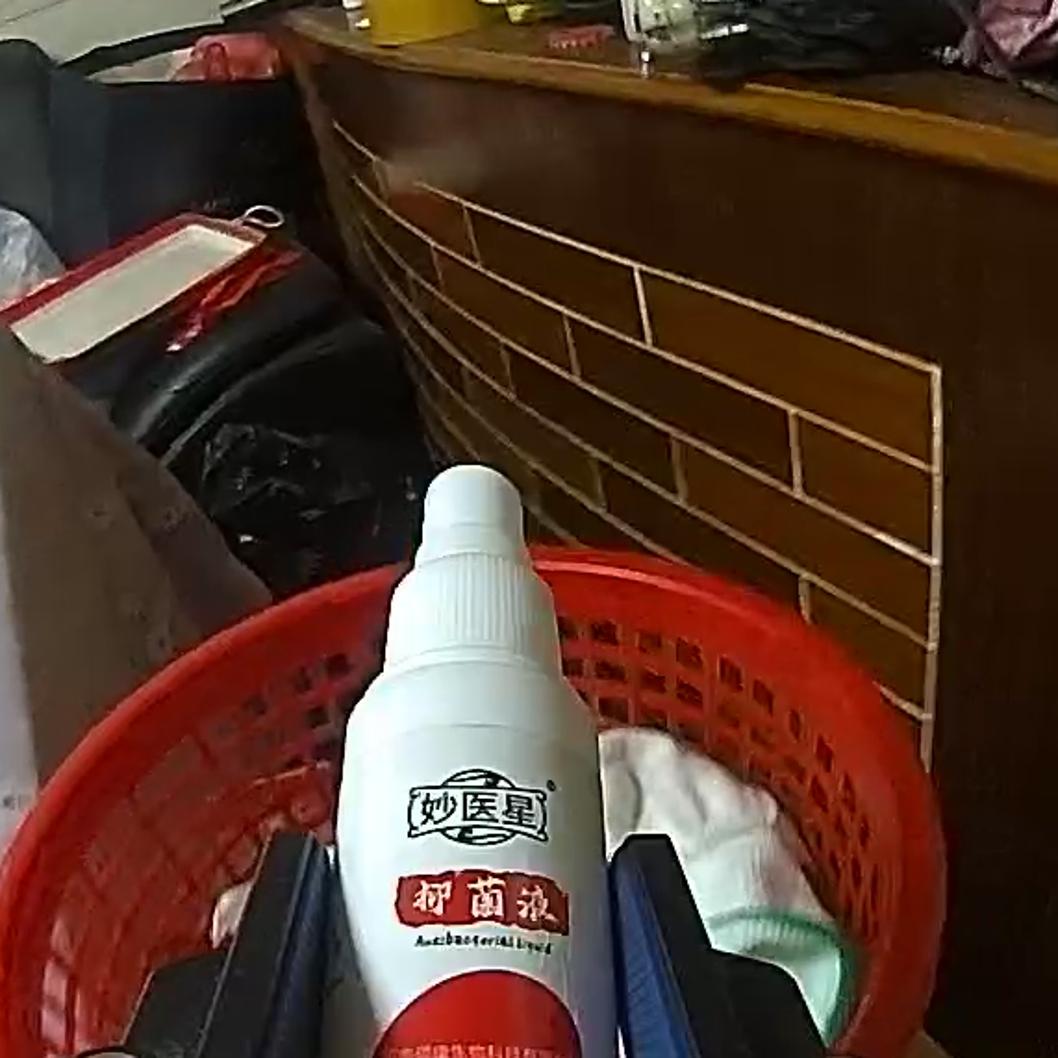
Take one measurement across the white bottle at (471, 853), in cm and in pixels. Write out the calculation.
Real size ≈ 2.8 cm
Edge pixels: (335, 863), (609, 843)
Size in the image = sqrt((609 - 335)^2 + (863 - 843)^2) = 275 px
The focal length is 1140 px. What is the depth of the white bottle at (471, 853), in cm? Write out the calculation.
Distance = focal length * real size / size in the image = 1140 * 2.8 / 275 = 11.6 cm
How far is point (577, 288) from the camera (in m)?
0.680
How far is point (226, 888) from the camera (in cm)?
30.2
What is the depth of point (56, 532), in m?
0.542
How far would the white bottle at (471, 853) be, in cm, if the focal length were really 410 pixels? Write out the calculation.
Distance = focal length * real size / size in the image = 410 * 2.8 / 275 = 4.2 cm
